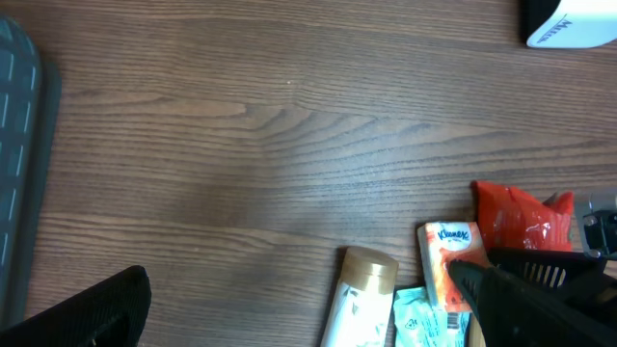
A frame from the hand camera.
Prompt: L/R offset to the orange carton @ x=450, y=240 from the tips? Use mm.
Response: Roughly 129 mm to the right.

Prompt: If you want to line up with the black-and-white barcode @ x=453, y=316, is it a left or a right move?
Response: It's right for the black-and-white barcode @ x=453, y=316.

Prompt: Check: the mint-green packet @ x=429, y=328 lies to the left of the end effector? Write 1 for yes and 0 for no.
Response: 0

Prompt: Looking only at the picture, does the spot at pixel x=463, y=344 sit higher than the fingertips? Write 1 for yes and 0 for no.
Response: 0.

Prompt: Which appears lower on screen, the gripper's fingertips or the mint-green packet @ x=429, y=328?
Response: In the image, the mint-green packet @ x=429, y=328 appears lower than the gripper's fingertips.

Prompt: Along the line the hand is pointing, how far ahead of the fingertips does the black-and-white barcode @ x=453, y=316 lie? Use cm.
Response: 12.8 cm more.

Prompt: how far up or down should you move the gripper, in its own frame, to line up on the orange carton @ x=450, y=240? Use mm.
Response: It's 107 mm down.

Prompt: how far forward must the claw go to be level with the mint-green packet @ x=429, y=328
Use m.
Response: Around 0.120 m forward.

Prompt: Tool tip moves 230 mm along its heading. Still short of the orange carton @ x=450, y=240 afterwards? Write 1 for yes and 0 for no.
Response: 0

